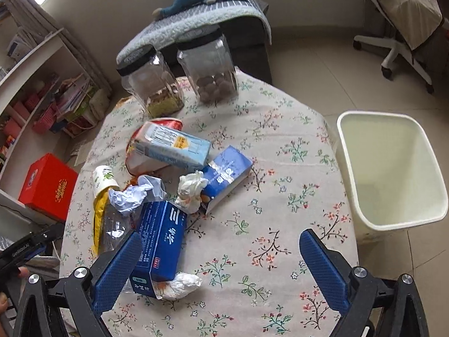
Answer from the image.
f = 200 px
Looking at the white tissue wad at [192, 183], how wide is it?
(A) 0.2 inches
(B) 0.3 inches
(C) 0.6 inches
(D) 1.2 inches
D
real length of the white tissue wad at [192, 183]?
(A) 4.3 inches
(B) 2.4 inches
B
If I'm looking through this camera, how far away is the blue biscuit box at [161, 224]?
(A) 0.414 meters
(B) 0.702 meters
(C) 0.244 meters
C
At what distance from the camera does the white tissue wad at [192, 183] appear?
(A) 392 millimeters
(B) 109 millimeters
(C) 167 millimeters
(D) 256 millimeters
D
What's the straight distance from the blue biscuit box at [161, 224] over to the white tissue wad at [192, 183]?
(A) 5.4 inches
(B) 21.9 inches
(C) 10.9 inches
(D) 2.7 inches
D
